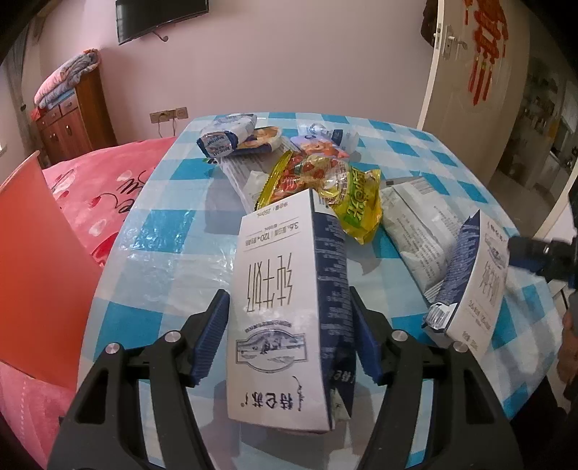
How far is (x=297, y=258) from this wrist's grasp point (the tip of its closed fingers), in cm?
3.9

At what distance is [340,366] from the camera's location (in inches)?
2.94

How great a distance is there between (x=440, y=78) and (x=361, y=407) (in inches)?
50.56

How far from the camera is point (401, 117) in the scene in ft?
4.028

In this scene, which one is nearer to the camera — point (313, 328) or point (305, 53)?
point (313, 328)

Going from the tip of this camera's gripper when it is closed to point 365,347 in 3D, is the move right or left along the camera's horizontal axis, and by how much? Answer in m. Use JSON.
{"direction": "right", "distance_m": 0.033}

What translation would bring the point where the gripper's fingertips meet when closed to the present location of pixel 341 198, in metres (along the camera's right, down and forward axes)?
(0.046, -0.066, 0.044)

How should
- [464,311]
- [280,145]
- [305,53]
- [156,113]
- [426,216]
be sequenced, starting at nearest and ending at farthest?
[464,311]
[426,216]
[280,145]
[305,53]
[156,113]

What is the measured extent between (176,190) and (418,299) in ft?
0.887

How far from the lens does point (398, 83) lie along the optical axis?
41.18 inches

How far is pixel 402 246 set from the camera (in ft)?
0.595

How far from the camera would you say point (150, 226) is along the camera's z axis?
0.193 meters

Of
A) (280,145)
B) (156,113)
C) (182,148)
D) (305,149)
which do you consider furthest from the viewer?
(156,113)

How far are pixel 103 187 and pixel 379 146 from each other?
661mm

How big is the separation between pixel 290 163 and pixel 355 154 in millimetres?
165

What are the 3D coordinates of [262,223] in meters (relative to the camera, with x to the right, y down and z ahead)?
(-0.013, -0.007, 0.125)

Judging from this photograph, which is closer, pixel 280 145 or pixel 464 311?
pixel 464 311

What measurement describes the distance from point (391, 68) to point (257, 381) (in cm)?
158.5

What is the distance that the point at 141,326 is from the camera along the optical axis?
0.420ft

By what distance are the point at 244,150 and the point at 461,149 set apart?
150.1cm

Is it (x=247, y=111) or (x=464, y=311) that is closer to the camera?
(x=464, y=311)

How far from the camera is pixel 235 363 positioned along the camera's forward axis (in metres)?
0.086

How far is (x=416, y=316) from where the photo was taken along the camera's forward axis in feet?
0.474

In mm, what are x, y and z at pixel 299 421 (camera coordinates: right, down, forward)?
(5, 67, 60)

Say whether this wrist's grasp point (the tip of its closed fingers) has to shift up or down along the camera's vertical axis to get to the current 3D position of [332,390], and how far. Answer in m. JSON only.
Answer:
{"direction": "down", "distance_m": 0.022}

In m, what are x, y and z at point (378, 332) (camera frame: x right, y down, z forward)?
(0.037, 0.039, 0.078)

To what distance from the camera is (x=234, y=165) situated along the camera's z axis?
206 millimetres
